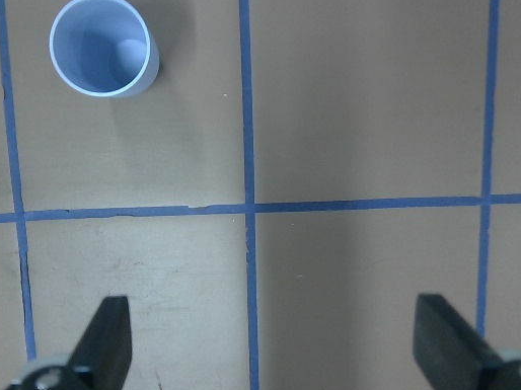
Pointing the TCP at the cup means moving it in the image up.
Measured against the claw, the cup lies left.
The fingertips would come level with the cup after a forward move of 13 in.
